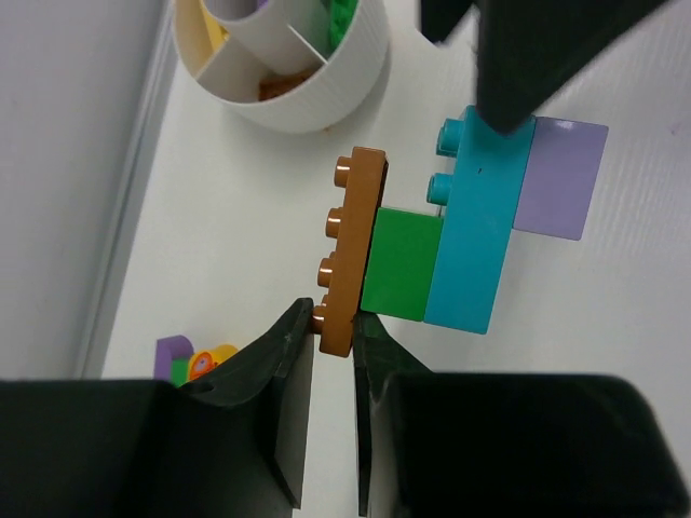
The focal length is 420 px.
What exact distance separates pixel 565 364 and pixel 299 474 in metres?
0.263

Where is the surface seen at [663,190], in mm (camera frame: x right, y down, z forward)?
(216, -51, 285)

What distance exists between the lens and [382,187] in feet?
0.418

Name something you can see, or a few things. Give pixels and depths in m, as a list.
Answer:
- purple brick [559,178]: 0.113 m
- white divided dish [324,92]: 0.289 m
- teal brick [475,237]: 0.118 m
- green brick [402,264]: 0.122 m
- orange plate [356,248]: 0.123 m

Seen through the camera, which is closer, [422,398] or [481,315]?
[422,398]

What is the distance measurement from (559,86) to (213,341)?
0.374 meters

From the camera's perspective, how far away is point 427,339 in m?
0.338

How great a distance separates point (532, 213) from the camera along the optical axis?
115 mm

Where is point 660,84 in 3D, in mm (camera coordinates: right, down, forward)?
(214, -124, 287)

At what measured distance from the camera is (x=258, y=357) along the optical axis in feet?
0.305

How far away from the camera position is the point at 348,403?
36.0cm

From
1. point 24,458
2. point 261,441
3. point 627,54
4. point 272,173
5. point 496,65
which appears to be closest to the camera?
point 24,458

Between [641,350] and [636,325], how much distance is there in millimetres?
17

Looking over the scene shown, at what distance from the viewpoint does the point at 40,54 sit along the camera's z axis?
1.250 feet

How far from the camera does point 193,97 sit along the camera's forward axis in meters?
0.416

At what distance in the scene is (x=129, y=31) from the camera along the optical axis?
444 mm

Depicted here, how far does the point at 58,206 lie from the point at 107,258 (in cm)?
7.2

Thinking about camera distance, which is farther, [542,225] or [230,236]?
[230,236]
